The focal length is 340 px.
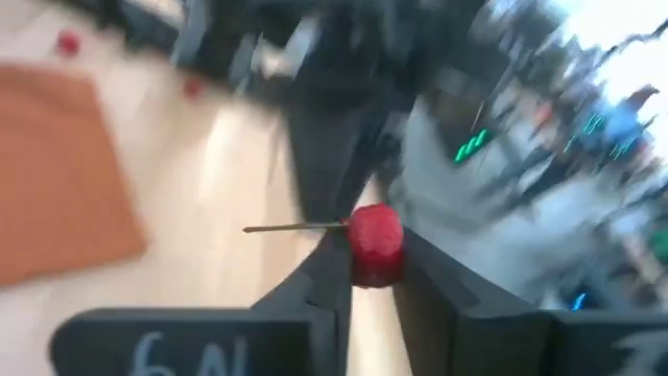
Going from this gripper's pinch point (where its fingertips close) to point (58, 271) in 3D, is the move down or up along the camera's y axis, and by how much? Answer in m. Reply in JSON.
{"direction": "down", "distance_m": 0.054}

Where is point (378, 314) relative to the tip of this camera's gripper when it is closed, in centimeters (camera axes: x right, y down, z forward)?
(5.4, 17.0, 38.8)

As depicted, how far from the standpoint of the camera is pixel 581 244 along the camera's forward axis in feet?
10.62

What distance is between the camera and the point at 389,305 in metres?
0.52

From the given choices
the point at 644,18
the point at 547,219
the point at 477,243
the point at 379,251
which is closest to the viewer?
the point at 379,251

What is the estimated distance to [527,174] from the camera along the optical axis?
3231mm

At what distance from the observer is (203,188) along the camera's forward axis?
431mm

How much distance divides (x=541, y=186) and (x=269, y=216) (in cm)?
353.4

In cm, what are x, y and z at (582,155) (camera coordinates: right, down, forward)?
(229.1, -28.7, 310.2)

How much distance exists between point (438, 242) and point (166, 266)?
228.9 centimetres

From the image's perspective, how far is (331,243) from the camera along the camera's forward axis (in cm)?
8.6

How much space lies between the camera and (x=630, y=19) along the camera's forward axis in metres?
3.15

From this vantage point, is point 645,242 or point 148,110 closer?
point 148,110

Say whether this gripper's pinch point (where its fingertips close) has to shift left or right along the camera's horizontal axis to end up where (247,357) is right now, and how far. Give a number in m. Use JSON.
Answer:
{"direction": "left", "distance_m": 0.020}

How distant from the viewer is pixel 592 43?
10.727 feet

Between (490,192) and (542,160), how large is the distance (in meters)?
0.52

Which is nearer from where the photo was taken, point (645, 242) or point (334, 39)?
point (334, 39)

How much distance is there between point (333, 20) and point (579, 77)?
4107 mm

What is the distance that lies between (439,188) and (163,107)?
275.3 cm

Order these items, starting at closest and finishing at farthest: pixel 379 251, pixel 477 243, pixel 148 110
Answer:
pixel 379 251 < pixel 148 110 < pixel 477 243

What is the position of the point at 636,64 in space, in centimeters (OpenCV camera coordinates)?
(281.6, -113.7, 314.3)

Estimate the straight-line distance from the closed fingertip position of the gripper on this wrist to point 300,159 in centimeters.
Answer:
8.1

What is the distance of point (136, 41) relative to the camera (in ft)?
1.61

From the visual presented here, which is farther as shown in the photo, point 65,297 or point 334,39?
point 65,297

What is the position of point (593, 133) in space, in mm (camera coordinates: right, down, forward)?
(2476, -507, 3216)

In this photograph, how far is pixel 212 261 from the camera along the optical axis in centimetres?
38.3

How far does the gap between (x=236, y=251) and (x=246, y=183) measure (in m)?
0.11
